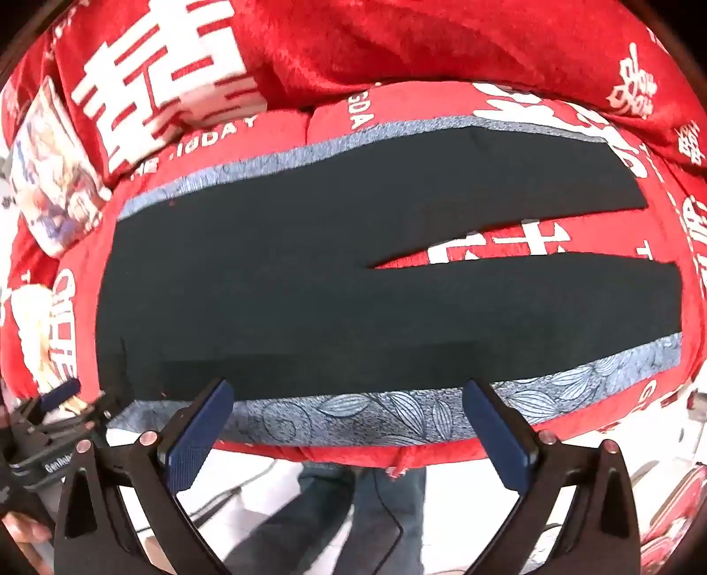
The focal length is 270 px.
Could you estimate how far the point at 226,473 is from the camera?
Its depth is about 674 millimetres.

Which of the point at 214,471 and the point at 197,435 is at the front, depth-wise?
The point at 197,435 is closer.

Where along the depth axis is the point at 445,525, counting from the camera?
582 millimetres from the camera.

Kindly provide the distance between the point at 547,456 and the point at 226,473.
It comes to 904 millimetres.

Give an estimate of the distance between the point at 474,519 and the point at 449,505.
My estimate is 118 millimetres.

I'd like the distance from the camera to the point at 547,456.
Somewhere near 56 millimetres.

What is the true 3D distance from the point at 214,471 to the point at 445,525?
It comes to 748 millimetres.

